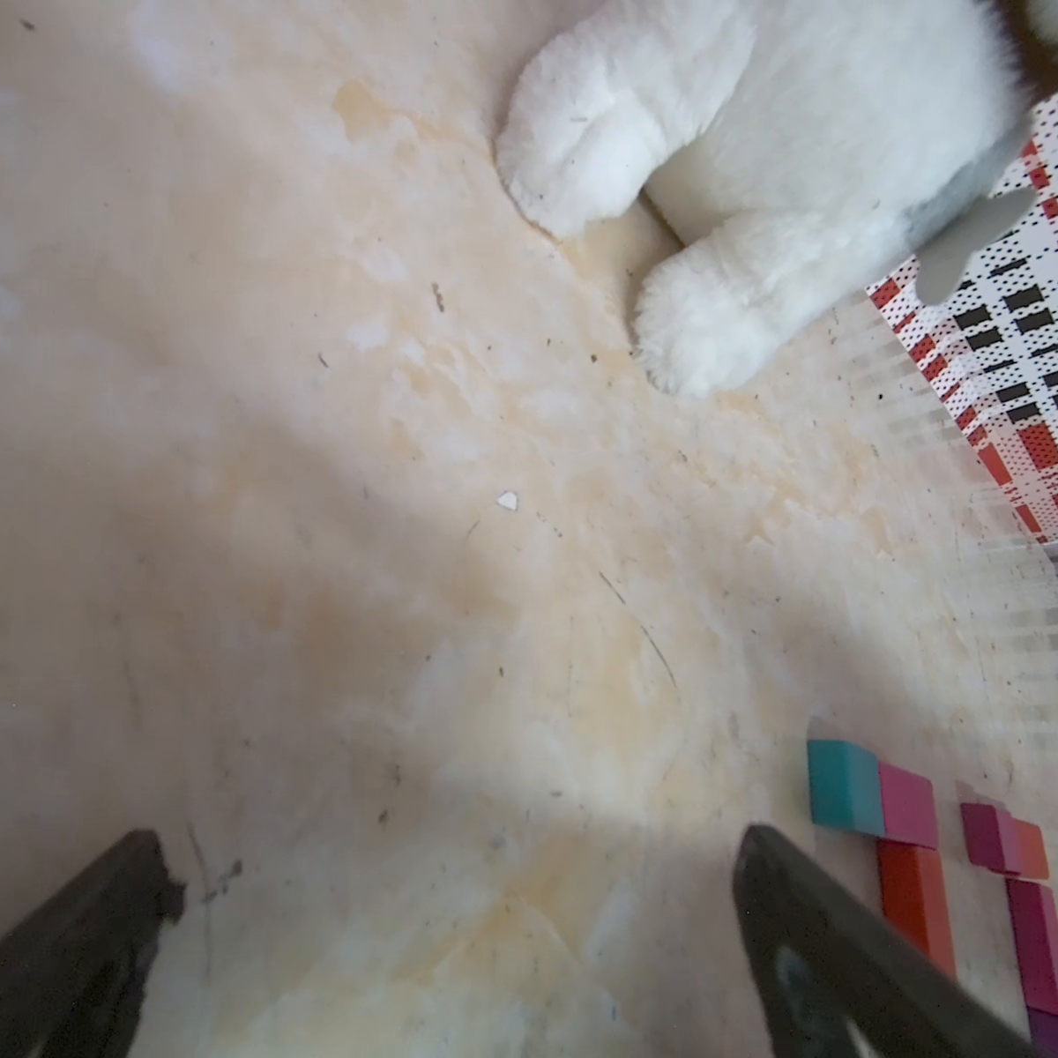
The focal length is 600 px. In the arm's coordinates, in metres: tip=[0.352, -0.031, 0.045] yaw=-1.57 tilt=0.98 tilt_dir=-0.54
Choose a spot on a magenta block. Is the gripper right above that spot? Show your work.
Magenta block: pixel (910, 809)
Going straight down, the gripper lands at: (342, 833)
Gap right in the picture: about 0.266 m
Gap up in the picture: about -0.011 m (measured in the arm's xy plane; from this camera angle, the point appears above the landing spot)
Picture right, in the arm's axes = (cos(yaw), sin(yaw)) = (cos(-1.57), sin(-1.57)) = (0.001, -1.000)
Picture up, in the arm's axes = (-sin(yaw), cos(yaw)) = (1.000, 0.001)
Move = gap right * picture right + gap up * picture up = 0.266 * (0.001, -1.000) + (-0.011) * (1.000, 0.001) = (-0.011, -0.266) m
New position = tip + move = (0.352, -0.031) + (-0.011, -0.266) = (0.341, -0.297) m
Length of the move = sqrt((-0.011)^2 + (-0.266)^2) = 0.266 m
Lined up (within 0.02 m)? 0.266 >= 0.02, so no
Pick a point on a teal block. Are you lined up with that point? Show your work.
Teal block: pixel (845, 795)
Going straight down, the gripper lands at: (342, 833)
Gap right in the picture: about 0.208 m
Gap up in the picture: about -0.002 m
Picture right, in the arm's axes = (cos(yaw), sin(yaw)) = (cos(-1.57), sin(-1.57)) = (0.001, -1.000)
Picture up, in the arm's axes = (-sin(yaw), cos(yaw)) = (1.000, 0.001)
Move = gap right * picture right + gap up * picture up = 0.208 * (0.001, -1.000) + (-0.002) * (1.000, 0.001) = (-0.002, -0.208) m
New position = tip + move = (0.352, -0.031) + (-0.002, -0.208) = (0.350, -0.239) m
Length of the move = sqrt((-0.002)^2 + (-0.208)^2) = 0.208 m
Lined up (within 0.02 m)? 0.208 >= 0.02, so no
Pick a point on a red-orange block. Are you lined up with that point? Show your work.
Red-orange block: pixel (910, 868)
Going straight down, the gripper lands at: (342, 833)
Gap right in the picture: about 0.263 m
Gap up in the picture: about -0.032 m
Picture right, in the arm's axes = (cos(yaw), sin(yaw)) = (cos(-1.57), sin(-1.57)) = (0.001, -1.000)
Picture up, in the arm's axes = (-sin(yaw), cos(yaw)) = (1.000, 0.001)
Move = gap right * picture right + gap up * picture up = 0.263 * (0.001, -1.000) + (-0.032) * (1.000, 0.001) = (-0.032, -0.263) m
New position = tip + move = (0.352, -0.031) + (-0.032, -0.263) = (0.320, -0.294) m
Length of the move = sqrt((-0.032)^2 + (-0.263)^2) = 0.265 m
Lined up (within 0.02 m)? 0.265 >= 0.02, so no
